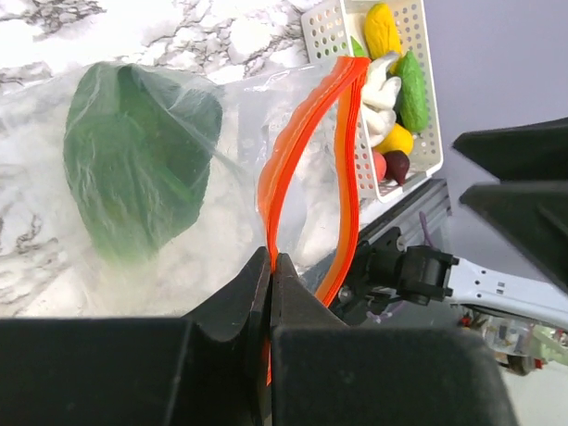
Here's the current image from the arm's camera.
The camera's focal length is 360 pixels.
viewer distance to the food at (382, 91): 51 cm
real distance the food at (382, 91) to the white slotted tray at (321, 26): 12 cm
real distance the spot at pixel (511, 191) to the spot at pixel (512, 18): 58 cm
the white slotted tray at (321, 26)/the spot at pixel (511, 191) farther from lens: The white slotted tray at (321, 26)
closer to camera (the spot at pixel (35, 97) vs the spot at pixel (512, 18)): The spot at pixel (35, 97)
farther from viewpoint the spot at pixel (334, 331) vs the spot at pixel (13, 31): The spot at pixel (13, 31)
